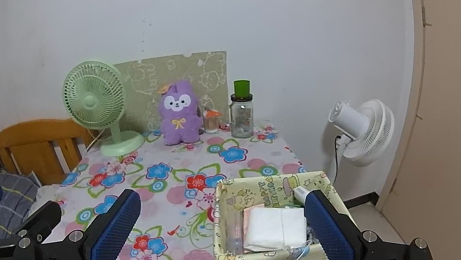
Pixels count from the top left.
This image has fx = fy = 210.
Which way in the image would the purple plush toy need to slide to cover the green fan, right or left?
left
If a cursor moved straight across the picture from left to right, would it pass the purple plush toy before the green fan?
no
